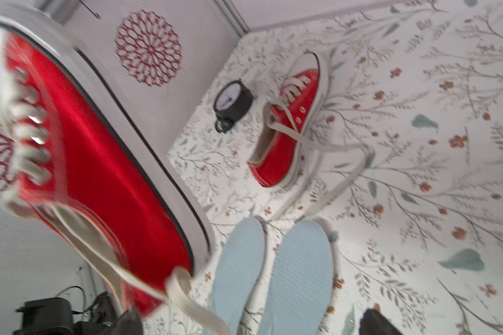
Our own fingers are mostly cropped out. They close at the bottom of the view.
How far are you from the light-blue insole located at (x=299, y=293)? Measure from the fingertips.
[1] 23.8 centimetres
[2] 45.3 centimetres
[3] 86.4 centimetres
1
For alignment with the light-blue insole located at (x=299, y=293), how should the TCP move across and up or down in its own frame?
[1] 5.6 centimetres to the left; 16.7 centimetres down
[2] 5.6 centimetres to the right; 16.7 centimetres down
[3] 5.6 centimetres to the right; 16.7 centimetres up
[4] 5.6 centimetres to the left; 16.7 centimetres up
2
